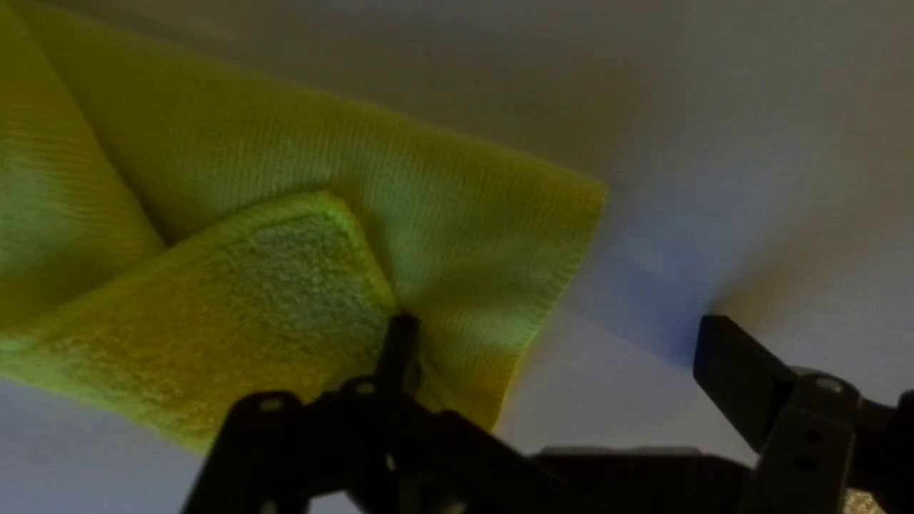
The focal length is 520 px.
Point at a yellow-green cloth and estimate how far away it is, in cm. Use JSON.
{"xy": [443, 193], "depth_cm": 13.5}
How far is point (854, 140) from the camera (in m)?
0.14
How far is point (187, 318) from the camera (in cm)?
14.3
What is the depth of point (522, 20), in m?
0.13
